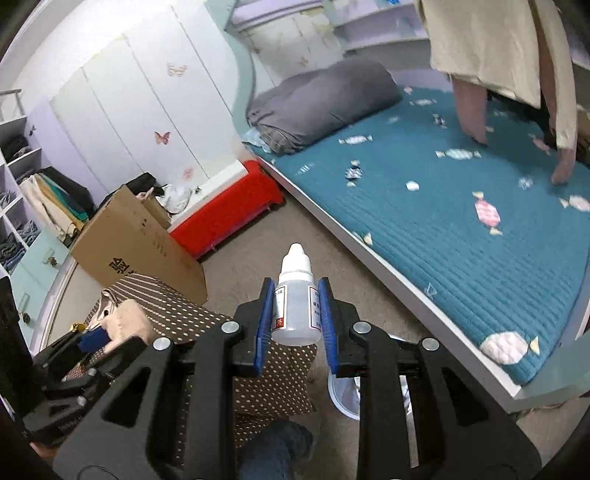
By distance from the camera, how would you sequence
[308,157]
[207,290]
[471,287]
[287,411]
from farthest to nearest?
1. [207,290]
2. [308,157]
3. [471,287]
4. [287,411]

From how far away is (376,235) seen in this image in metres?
0.577

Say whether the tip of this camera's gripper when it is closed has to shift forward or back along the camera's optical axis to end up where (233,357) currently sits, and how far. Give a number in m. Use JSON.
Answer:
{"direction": "back", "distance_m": 0.063}

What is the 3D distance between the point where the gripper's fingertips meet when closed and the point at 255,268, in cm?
124.1

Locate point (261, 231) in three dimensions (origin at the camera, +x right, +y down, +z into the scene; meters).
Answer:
(-0.239, 0.027, 1.556)

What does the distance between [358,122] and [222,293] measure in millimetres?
1290

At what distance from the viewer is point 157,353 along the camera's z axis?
0.192ft

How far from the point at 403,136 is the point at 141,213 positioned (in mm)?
1439

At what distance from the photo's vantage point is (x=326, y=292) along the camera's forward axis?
0.341 feet

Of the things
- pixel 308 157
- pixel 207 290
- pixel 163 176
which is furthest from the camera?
pixel 163 176

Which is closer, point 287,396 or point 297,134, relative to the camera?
point 287,396

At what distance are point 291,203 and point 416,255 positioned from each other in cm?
123.4

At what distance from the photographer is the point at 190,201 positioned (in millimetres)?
1505

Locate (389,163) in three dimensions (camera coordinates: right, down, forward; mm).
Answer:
(344, -237, 772)

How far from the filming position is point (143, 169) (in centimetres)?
139.6

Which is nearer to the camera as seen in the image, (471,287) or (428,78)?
(471,287)

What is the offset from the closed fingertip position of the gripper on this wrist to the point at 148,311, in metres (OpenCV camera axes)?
(-0.247, 0.102, 0.171)

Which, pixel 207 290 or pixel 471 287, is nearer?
pixel 471 287

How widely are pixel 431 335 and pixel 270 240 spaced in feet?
3.568

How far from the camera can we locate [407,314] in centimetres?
77.2

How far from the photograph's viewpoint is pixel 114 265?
94.1cm

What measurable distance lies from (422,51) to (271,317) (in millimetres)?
1682

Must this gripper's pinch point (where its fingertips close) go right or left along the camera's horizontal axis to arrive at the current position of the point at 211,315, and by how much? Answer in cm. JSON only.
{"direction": "left", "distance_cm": 13.2}

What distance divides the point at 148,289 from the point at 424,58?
177.4cm

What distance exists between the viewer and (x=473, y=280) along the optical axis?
1.174 ft

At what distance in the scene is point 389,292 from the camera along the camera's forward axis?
2.870 ft

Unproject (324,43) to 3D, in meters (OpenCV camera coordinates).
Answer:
(0.234, -1.542, 1.433)
